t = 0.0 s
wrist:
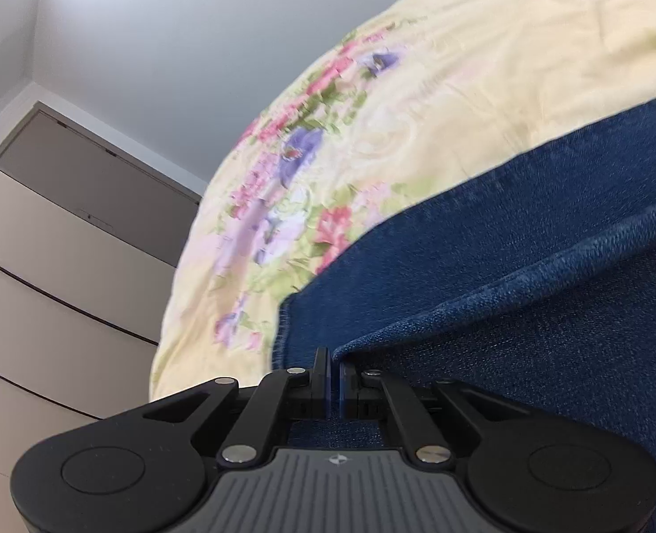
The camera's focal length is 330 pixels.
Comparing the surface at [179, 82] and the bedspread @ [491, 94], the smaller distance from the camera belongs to the bedspread @ [491, 94].
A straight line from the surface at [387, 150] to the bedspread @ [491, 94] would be 0.108 metres long.
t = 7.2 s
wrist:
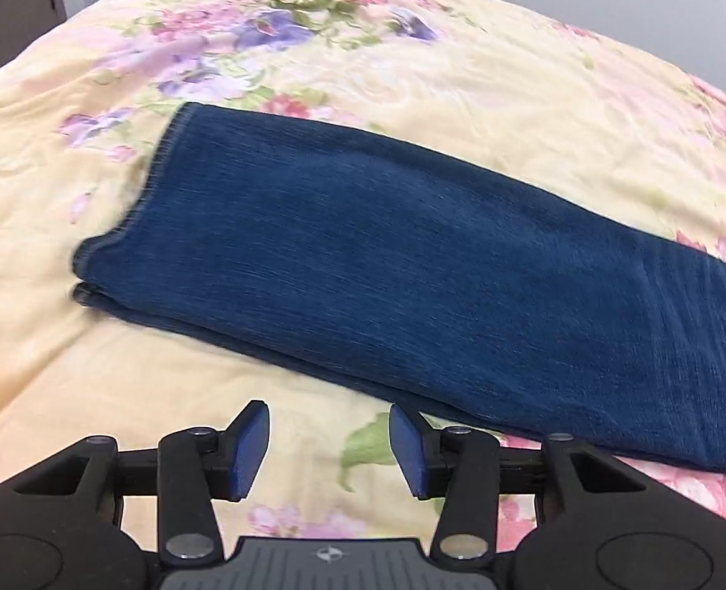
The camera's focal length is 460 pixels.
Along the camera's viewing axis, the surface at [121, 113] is 0.347 metres out.
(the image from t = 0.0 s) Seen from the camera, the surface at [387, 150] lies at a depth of 0.281 metres.
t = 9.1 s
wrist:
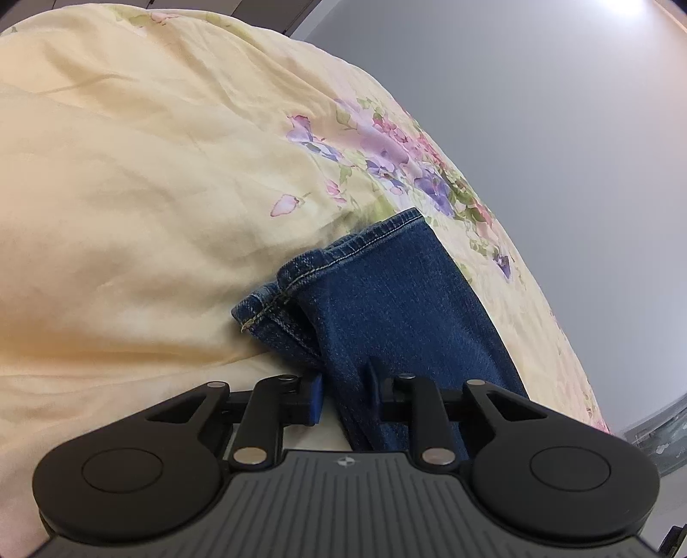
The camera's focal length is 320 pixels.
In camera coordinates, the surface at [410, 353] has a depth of 0.181 metres.
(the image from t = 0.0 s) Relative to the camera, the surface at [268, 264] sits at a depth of 0.357 metres.
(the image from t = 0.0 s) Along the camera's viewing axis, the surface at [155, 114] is 2.043 metres out.
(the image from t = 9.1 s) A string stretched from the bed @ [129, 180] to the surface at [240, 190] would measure 0.066 metres.
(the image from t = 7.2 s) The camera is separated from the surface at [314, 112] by 0.359 metres.
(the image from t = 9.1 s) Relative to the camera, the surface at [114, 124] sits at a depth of 0.110 metres.
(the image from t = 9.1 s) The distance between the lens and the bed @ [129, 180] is 0.110 metres.
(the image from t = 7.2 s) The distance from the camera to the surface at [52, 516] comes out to 0.056 metres.
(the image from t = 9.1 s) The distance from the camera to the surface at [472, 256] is 0.396 metres.
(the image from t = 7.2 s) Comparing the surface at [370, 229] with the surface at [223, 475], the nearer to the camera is the surface at [223, 475].
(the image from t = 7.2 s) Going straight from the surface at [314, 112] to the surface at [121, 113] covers 0.173 metres.
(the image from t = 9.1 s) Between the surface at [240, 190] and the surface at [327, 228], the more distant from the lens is the surface at [327, 228].
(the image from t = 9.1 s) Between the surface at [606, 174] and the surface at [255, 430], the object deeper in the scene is the surface at [606, 174].
